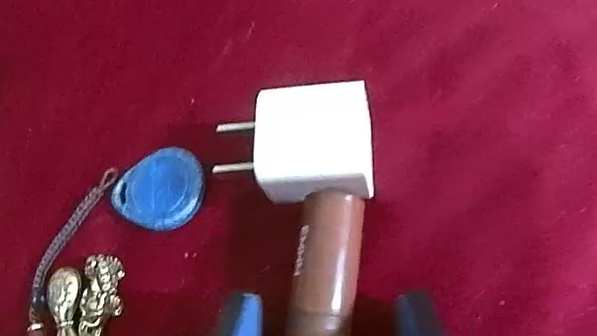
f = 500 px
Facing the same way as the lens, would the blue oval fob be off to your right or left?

Left

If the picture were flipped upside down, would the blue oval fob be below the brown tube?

Yes

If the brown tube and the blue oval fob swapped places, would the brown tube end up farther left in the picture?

Yes

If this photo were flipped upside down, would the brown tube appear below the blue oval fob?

No

